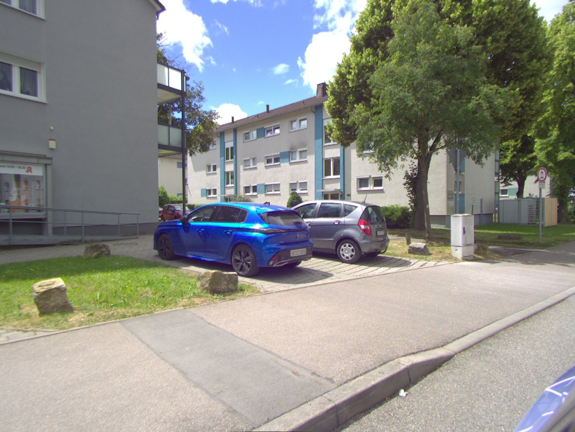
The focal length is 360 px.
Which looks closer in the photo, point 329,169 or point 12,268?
point 12,268

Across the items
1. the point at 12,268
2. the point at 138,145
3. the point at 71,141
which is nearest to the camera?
the point at 12,268

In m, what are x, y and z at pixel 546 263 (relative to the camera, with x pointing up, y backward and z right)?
(-1.23, -9.94, 6.95)

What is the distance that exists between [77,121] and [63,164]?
65.1 inches

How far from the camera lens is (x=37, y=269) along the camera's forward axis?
22.4 ft

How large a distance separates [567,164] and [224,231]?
29516mm

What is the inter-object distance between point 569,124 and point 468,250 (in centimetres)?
2502

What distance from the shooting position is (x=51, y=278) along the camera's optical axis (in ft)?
20.1

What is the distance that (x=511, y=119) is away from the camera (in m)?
14.4

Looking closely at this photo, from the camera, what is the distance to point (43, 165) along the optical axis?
11.6m

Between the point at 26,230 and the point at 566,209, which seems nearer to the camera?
the point at 26,230

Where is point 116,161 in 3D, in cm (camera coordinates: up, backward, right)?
(210, -1408, -691)

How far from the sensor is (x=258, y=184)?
34.9 m

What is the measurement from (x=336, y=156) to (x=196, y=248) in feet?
70.9

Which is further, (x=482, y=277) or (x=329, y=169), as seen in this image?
(x=329, y=169)

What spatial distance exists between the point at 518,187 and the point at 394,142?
4272cm

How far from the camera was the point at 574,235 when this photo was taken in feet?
57.4

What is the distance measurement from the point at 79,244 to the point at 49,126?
452 cm

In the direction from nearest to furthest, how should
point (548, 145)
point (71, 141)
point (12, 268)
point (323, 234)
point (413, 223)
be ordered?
point (12, 268) → point (323, 234) → point (71, 141) → point (413, 223) → point (548, 145)

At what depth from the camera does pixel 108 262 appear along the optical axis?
25.1ft

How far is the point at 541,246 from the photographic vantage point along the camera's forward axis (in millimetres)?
14322

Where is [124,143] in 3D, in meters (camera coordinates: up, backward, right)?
(2.88, -14.34, -6.72)

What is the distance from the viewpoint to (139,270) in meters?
7.03
